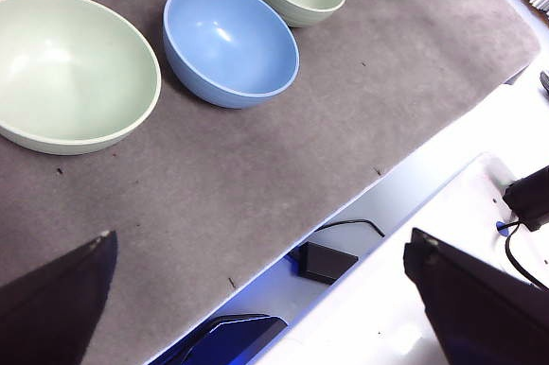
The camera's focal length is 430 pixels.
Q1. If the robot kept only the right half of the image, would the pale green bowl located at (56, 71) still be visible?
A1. no

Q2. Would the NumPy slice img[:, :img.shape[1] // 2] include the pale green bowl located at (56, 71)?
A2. yes

